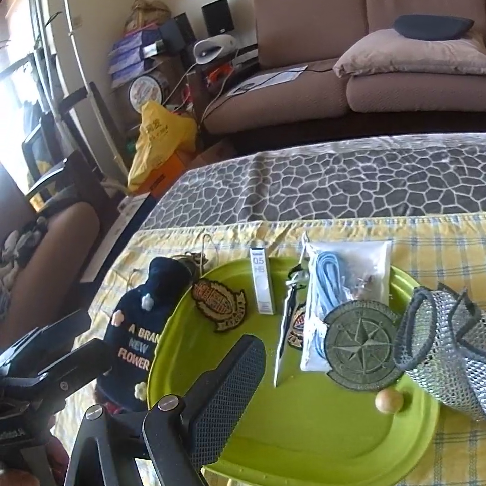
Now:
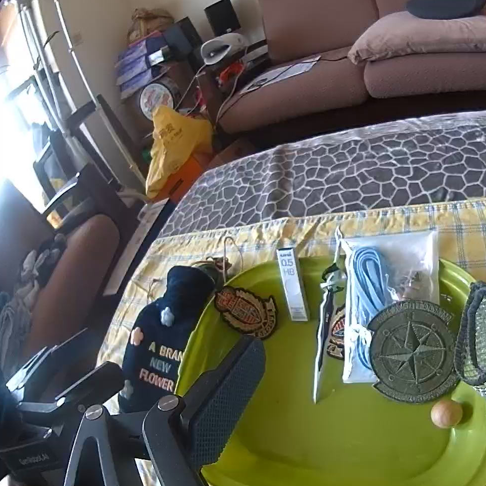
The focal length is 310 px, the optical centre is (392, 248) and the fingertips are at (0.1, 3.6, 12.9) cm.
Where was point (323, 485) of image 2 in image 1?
[277, 458]
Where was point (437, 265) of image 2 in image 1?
[388, 271]
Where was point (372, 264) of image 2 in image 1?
[331, 266]
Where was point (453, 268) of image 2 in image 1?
[402, 275]
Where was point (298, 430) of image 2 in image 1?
[259, 409]
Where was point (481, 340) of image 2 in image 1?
[418, 335]
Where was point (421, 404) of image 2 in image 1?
[368, 392]
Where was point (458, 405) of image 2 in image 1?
[399, 394]
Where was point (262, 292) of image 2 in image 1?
[234, 286]
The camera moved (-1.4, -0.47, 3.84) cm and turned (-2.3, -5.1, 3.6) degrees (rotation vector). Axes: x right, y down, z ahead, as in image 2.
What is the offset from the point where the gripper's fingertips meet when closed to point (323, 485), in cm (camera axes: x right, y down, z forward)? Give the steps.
In image 1: (277, 458)
Lens distortion: too large to triangulate
Depth by eye ≈ 18.3 cm
Right of the camera ≈ -5.4 cm
Down from the camera ≈ 18.4 cm
From the fingertips = (right, down, depth) - fingertips = (-5.4, 18.4, 18.3) - (0.1, 3.6, 12.9) = (-5.5, 14.8, 5.4) cm
If I closed now, would that point be between the fingertips? no
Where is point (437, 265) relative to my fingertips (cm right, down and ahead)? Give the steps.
In image 1: (388, 271)
Lens distortion: small
Corrected for the turn = (388, 271) rotated by (2.3, 5.1, -3.6) degrees = (417, 258)
Parallax in x = 417 - 437 = -20 px
Pixels from centre = 417 - 392 = 25 px
Depth = (focal length × move right - pixels from centre × move ahead) / parallax = (310 × (-1.4) - 25 × 3.84) / (-20) = (-434 - 96) / (-20) = -530 / (-20) = 26.5 cm
Right of the camera = (x - centre x) × depth / focal length = (437 - 392) × 26.5 / 310 = 3.8 cm
Down from the camera = (y - centre y) × depth / focal length = (265 - 248) × 26.5 / 310 = 1.5 cm
From the fingertips = (right, down, depth) - fingertips = (3.8, 1.5, 26.5) - (0.1, 3.6, 12.9) = (3.7, -2.1, 13.6) cm
If I closed now, would that point be between the fingertips? no
